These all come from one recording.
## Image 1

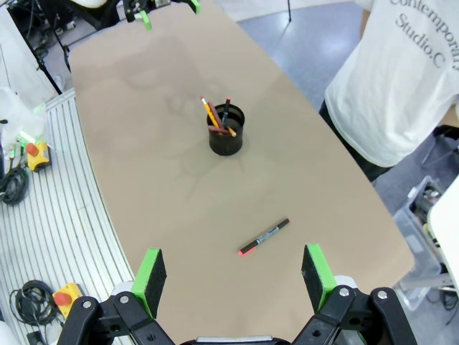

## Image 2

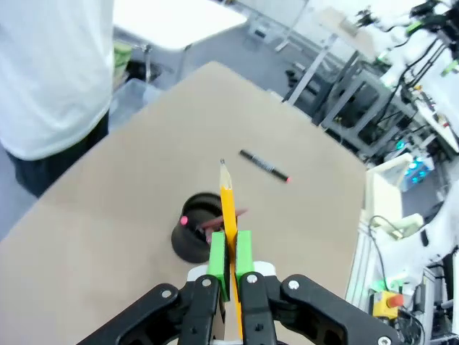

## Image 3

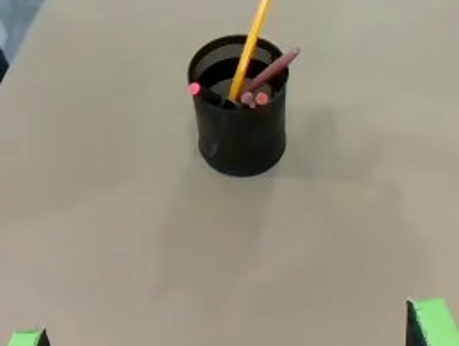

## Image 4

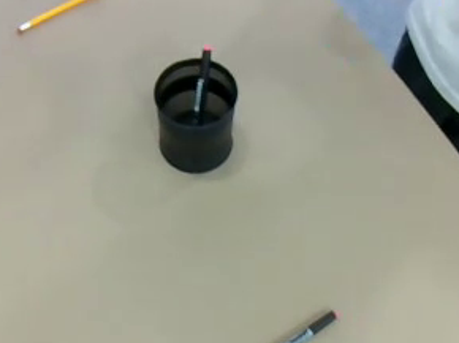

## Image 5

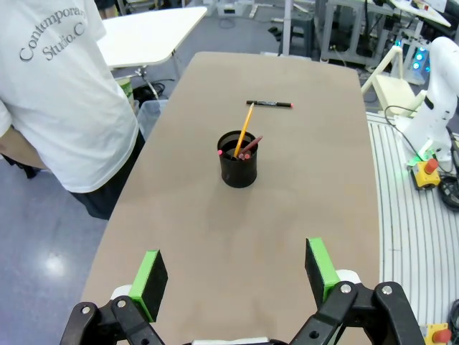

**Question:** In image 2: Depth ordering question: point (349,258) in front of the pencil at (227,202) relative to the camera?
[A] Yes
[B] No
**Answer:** [B] No

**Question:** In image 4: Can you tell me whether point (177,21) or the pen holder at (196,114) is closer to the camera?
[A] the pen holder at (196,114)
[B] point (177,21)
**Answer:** [A] the pen holder at (196,114)

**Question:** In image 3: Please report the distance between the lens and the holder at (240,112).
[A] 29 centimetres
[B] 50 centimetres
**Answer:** [B] 50 centimetres

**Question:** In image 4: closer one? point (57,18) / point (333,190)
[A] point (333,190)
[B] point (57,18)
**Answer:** [A] point (333,190)

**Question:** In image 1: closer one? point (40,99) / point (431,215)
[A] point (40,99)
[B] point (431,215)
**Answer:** [B] point (431,215)

